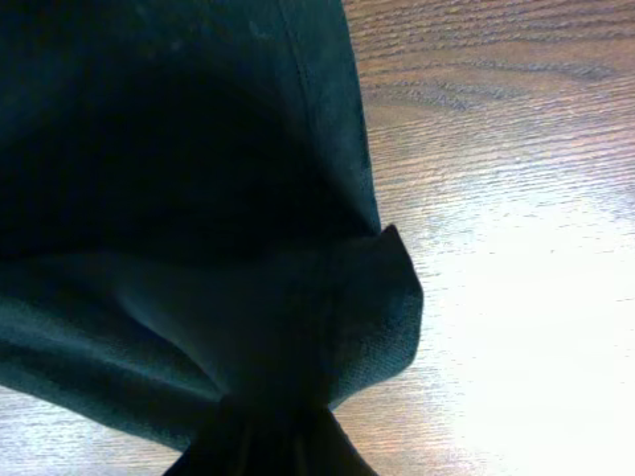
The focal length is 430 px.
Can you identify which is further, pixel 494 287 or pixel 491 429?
pixel 491 429

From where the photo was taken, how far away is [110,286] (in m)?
0.202

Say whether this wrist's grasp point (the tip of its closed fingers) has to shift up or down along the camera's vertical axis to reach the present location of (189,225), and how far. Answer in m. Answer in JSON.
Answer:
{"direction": "up", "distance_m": 0.040}

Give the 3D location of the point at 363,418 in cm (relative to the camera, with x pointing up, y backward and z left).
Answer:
(-10.0, -24.2, -2.5)

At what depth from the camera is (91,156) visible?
0.603 ft

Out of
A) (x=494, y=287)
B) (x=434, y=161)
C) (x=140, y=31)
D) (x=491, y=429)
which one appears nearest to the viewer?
(x=140, y=31)

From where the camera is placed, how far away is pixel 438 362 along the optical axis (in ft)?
0.748

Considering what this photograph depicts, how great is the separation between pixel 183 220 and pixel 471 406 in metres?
0.179

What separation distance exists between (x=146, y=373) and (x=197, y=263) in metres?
0.079

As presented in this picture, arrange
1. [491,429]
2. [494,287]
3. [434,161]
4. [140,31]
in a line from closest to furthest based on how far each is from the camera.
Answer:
1. [140,31]
2. [434,161]
3. [494,287]
4. [491,429]

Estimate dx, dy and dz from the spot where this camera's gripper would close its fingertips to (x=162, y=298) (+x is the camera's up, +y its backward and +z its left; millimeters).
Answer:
(5, -107, 65)

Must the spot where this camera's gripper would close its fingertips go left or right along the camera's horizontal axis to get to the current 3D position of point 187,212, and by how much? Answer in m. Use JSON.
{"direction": "left", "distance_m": 0.050}

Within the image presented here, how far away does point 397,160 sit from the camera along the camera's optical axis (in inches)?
7.50

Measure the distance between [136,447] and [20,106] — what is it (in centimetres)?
20.4

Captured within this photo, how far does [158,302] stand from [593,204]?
20.1 cm

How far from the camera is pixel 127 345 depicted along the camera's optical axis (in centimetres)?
21.9

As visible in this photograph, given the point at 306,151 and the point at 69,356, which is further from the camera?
the point at 69,356

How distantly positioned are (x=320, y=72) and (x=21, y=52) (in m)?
0.126

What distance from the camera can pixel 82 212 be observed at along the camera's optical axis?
19.3 centimetres

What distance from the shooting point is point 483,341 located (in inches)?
8.78

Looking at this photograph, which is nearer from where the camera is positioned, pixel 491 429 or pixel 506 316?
pixel 506 316

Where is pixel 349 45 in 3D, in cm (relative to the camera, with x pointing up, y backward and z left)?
(7.7, -17.4, -1.3)

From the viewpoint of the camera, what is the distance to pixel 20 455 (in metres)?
0.257

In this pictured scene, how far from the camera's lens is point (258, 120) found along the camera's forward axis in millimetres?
181

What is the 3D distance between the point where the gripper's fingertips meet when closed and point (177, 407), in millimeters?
170

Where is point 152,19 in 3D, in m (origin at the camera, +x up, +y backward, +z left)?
(0.087, -0.163, 0.065)

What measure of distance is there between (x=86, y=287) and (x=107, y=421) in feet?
0.299
